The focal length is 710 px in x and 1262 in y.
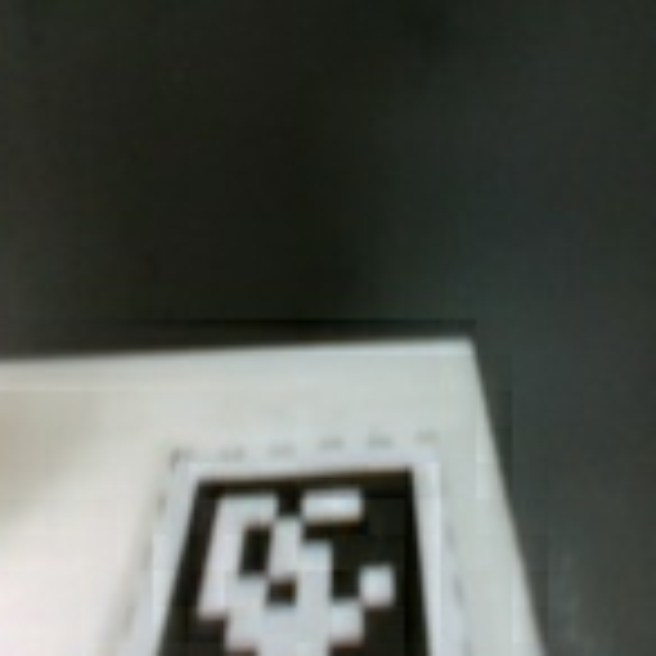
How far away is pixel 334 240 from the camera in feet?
0.427

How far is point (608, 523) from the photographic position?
13.8 cm

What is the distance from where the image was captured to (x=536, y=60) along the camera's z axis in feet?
0.400

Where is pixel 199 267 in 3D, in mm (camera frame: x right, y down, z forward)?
(-24, -6, 133)

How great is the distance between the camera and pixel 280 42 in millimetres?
124

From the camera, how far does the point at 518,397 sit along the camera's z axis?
13.4 cm

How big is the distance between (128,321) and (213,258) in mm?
18

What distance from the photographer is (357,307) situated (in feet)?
0.435

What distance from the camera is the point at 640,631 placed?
14.2 cm

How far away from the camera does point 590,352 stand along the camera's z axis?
0.431 feet

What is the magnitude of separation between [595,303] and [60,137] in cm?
9.8

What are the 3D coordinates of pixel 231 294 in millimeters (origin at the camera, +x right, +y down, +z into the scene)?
(-18, -4, 133)

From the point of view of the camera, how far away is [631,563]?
140 millimetres

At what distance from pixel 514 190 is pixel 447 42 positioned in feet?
0.064

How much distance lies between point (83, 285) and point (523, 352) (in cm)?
8.2

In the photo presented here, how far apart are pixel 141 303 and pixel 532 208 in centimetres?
7.3

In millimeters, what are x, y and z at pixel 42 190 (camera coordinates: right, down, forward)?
(-51, -14, 132)

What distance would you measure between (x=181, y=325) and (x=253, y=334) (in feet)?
0.044
